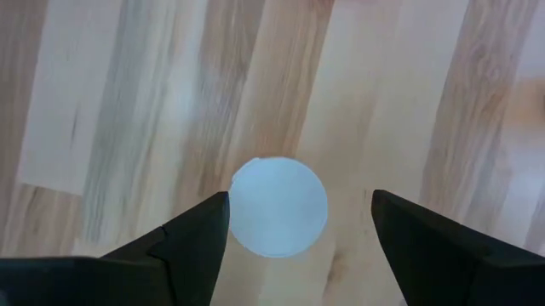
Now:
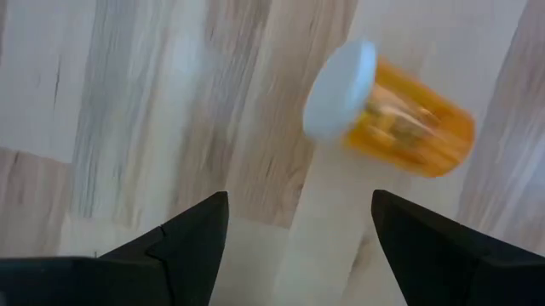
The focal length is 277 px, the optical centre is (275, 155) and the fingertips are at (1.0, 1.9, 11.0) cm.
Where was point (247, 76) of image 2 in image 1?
[231, 120]
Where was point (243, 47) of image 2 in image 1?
[228, 97]
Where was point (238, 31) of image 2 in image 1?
[224, 83]
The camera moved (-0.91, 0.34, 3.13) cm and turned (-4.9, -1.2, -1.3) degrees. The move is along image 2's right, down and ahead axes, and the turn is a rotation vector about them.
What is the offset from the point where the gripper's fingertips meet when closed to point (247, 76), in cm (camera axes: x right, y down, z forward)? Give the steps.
Match in image 1: (231, 120)
Lens distortion: small
Corrected for the turn = (231, 120) rotated by (4.9, 1.2, 1.3) degrees = (237, 95)
Parallax in y = 95 - 76 = 19 px
Pixels from centre = 95 - 155 = -60 px
Depth = (focal length × move down - pixels from centre × move ahead) / parallax = (277 × 0.34 - (-60) × 3.13) / 19 = (94.18 - (-187.8)) / 19 = 281.98 / 19 = 14.8 cm
Right of the camera = (x - centre x) × depth / focal length = (247 - 275) × 14.8 / 277 = -1.5 cm
Down from the camera = (y - centre y) × depth / focal length = (76 - 155) × 14.8 / 277 = -4.2 cm
Offset = (right, down, depth) - fingertips = (-1.5, -4.2, 14.8) - (1.0, 1.9, 11.0) = (-2.5, -6.1, 3.8) cm
Between the fingers? no
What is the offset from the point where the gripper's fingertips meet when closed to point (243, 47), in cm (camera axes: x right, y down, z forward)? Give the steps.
Match in image 1: (228, 97)
Lens distortion: small
Corrected for the turn = (228, 97) rotated by (4.9, 1.2, 1.3) degrees = (235, 71)
Parallax in y = 71 - 47 = 24 px
Pixels from centre = 71 - 155 = -84 px
Depth = (focal length × move down - pixels from centre × move ahead) / parallax = (277 × 0.34 - (-84) × 3.13) / 24 = (94.18 - (-262.92)) / 24 = 357.1 / 24 = 14.9 cm
Right of the camera = (x - centre x) × depth / focal length = (243 - 275) × 14.9 / 277 = -1.7 cm
Down from the camera = (y - centre y) × depth / focal length = (47 - 155) × 14.9 / 277 = -5.8 cm
Offset = (right, down, depth) - fingertips = (-1.7, -5.8, 14.9) - (1.0, 1.9, 11.0) = (-2.7, -7.7, 3.9) cm
Between the fingers? no
